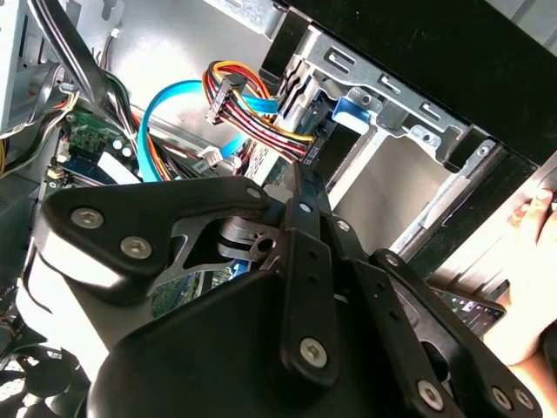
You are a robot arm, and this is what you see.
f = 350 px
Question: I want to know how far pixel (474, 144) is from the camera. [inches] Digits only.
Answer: 6

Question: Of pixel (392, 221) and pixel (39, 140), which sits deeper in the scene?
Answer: pixel (39, 140)

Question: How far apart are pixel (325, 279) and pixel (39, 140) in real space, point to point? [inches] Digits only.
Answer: 12

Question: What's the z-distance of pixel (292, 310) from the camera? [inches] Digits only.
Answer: 3

